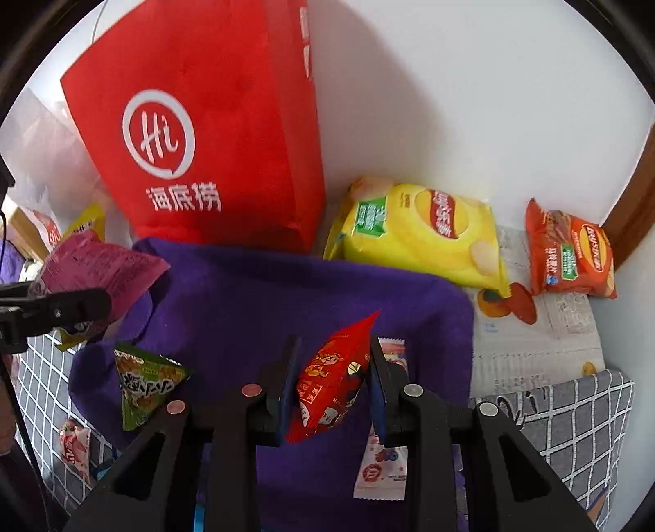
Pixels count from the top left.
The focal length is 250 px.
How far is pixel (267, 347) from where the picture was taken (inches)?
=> The camera is 7.7 in from pixel (267, 347).
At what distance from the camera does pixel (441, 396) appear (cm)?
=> 14.4 cm or so.
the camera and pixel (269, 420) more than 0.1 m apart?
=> No.
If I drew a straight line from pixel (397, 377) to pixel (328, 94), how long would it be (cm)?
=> Estimated: 24.3 cm.
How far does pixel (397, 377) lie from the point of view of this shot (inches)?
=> It's about 3.4 in away.
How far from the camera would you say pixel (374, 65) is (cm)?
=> Close to 16.6 cm.
